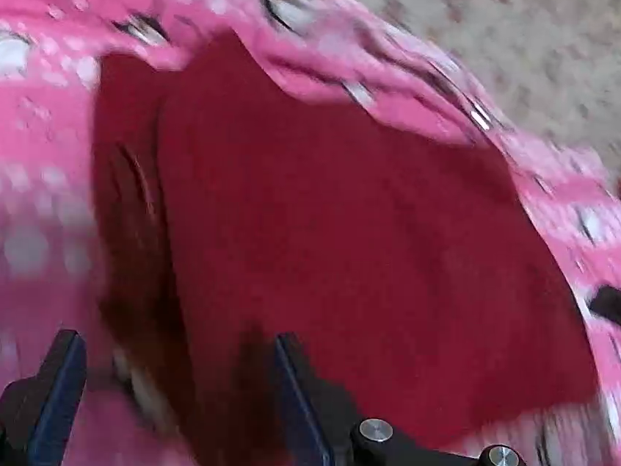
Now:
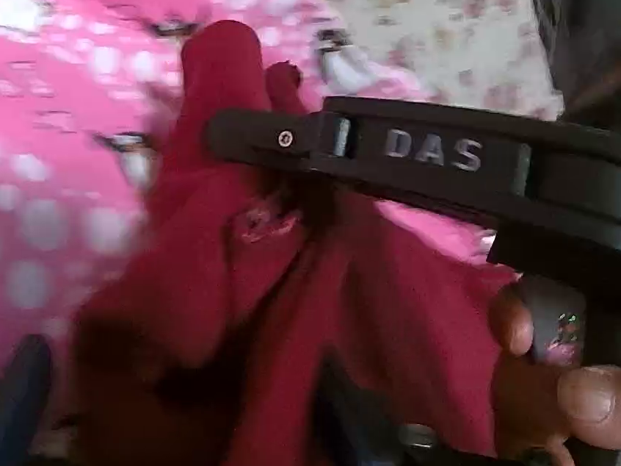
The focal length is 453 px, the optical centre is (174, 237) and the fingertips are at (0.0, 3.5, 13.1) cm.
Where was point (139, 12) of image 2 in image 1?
[104, 19]
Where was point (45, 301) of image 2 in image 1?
[92, 269]
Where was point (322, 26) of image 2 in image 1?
out of view
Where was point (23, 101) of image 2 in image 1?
[34, 127]
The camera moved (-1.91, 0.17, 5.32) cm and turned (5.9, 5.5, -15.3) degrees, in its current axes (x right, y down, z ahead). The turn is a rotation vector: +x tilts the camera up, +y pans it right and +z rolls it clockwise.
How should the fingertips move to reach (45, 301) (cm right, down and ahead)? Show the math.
Match in image 1: (92, 269)
Lens distortion: too large to triangulate
Depth ≈ 12.8 cm
Right of the camera ≈ -3.8 cm
Down from the camera ≈ 1.9 cm
From the fingertips = (right, down, depth) - fingertips = (-3.8, 1.9, 12.8) - (0.0, 3.5, 13.1) = (-3.8, -1.6, -0.3) cm
Would the fingertips close on that exact spot? maybe
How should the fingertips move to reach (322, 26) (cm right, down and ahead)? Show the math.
Match in image 1: out of view, so can't triangulate
Depth ≈ 26.4 cm
Right of the camera ≈ 9.7 cm
Down from the camera ≈ -13.8 cm
From the fingertips = (right, down, depth) - fingertips = (9.7, -13.8, 26.4) - (0.0, 3.5, 13.1) = (9.7, -17.3, 13.3) cm
Would the fingertips close on that exact spot? no
